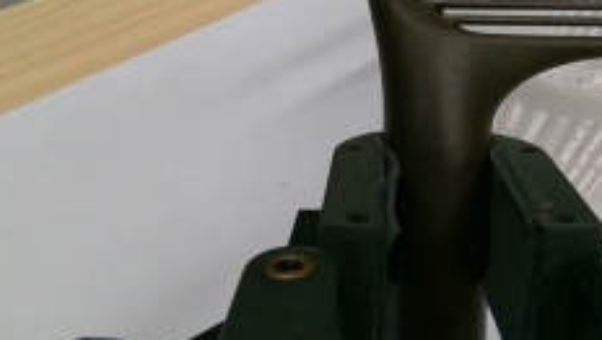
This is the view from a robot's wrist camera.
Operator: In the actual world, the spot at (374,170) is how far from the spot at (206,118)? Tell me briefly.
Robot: Straight line: 19.7 centimetres.
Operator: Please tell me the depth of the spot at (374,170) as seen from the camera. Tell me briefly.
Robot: Around 9.4 centimetres.
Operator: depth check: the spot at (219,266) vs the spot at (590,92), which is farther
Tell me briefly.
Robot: I'd go with the spot at (219,266).
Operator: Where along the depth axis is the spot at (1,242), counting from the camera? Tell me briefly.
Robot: Somewhere near 24.8 centimetres.
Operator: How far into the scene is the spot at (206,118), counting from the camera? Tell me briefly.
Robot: The camera is 28.1 centimetres from the spot at (206,118).
